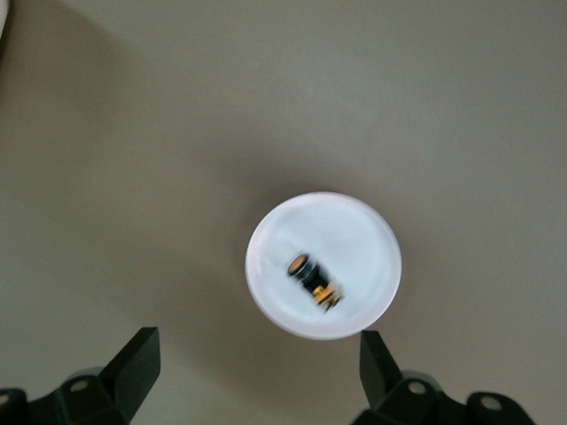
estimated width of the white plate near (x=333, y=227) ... 18.5 cm
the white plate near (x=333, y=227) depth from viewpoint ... 40.7 cm
